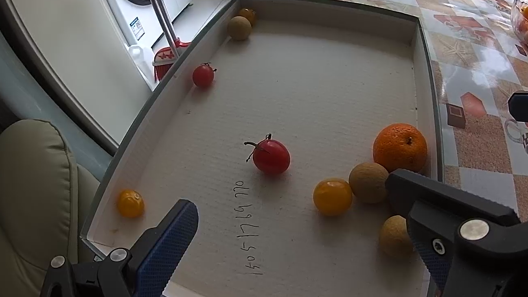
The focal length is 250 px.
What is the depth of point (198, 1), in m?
1.415
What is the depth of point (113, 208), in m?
0.135
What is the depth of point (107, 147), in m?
0.649
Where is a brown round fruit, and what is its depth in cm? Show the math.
Position in the image: (368, 181)
Opposite edges: (365, 203), (369, 162)
Size in the image = sqrt((369 - 365)^2 + (203 - 162)^2) = 41 px
Real size: about 2.5 cm
Depth = focal length * real size / size in the image = 250 * 2.5 / 41 = 15.2 cm
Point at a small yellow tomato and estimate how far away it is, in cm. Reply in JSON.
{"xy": [130, 204], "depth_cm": 13.9}
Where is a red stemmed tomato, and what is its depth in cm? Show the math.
Position in the image: (271, 157)
Opposite edges: (257, 167), (277, 140)
Size in the image = sqrt((277 - 257)^2 + (167 - 140)^2) = 34 px
Real size: about 2.1 cm
Depth = focal length * real size / size in the image = 250 * 2.1 / 34 = 15.4 cm
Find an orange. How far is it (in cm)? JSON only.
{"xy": [400, 147], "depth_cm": 14.5}
